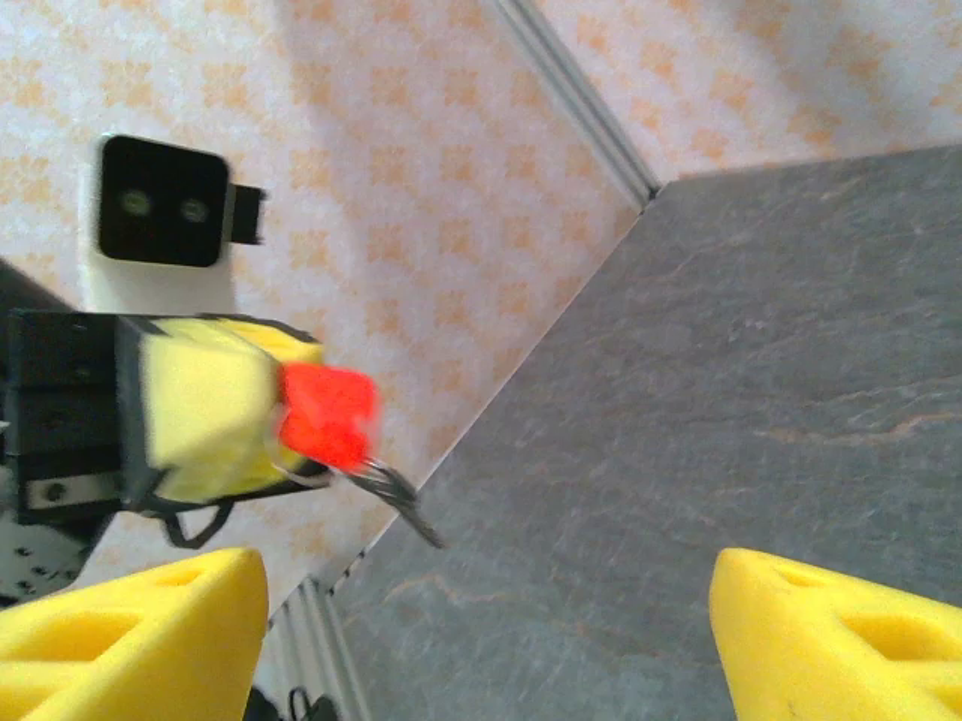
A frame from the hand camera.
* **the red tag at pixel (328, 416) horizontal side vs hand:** left
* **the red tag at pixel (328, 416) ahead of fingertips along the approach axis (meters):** 0.045
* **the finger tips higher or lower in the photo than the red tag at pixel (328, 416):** lower
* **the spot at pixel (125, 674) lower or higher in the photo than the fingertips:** lower
